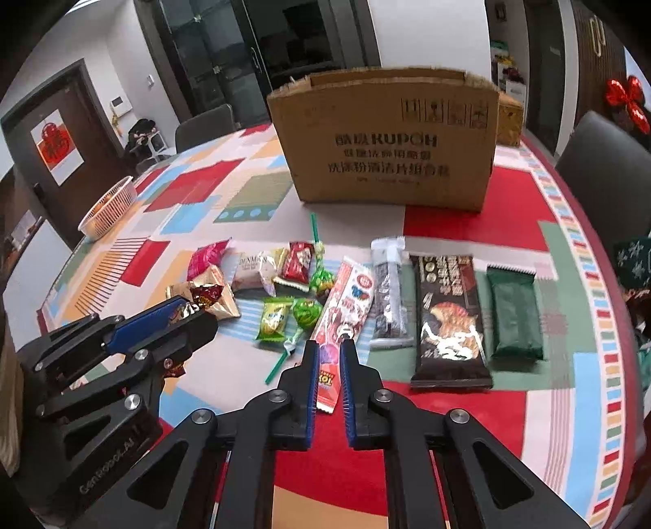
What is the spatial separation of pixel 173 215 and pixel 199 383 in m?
0.367

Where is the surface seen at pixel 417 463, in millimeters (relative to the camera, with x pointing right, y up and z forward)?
(22, -46, 48)

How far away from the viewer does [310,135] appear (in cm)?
23.0

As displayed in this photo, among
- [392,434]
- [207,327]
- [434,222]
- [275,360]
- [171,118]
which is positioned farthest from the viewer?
[171,118]

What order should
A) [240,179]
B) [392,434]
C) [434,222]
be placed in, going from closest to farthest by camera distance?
[392,434]
[434,222]
[240,179]

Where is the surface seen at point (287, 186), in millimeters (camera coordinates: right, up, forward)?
(-64, 145, 363)

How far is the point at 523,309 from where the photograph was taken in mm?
161

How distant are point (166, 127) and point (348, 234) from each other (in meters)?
2.234

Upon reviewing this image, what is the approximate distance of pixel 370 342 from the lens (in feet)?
0.614

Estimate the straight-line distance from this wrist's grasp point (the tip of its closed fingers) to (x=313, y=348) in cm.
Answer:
1.9

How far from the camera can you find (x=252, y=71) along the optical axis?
49.10 inches

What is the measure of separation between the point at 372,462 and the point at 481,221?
0.847 feet

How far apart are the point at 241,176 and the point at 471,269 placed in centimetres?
42.4

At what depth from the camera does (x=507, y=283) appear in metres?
0.180

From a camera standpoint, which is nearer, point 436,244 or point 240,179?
point 436,244

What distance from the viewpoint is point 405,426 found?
63mm

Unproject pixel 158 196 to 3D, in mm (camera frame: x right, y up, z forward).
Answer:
(-456, 223, 528)

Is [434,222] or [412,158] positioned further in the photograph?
[434,222]

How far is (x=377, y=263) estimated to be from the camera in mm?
222

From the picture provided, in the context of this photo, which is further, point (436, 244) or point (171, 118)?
point (171, 118)

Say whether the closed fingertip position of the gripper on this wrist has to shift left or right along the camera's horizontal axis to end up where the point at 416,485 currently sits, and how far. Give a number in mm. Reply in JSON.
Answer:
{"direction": "right", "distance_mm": 19}

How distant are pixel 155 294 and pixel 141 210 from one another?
1.302 feet

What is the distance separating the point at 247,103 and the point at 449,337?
1.920m

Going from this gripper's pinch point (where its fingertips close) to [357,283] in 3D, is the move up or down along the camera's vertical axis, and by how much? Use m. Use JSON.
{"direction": "up", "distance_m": 0.034}

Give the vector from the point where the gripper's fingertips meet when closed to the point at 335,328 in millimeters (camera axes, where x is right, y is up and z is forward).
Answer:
(3, 1, 56)

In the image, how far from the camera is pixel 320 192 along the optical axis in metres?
0.296

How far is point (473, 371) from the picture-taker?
0.476 ft
